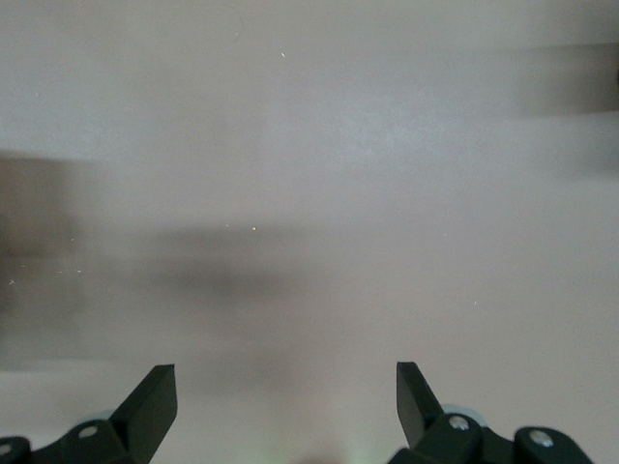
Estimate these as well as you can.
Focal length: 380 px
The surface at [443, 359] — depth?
25.5 in.
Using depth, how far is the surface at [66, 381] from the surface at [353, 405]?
20.6 in.
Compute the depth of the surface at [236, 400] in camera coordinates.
26.5 in.
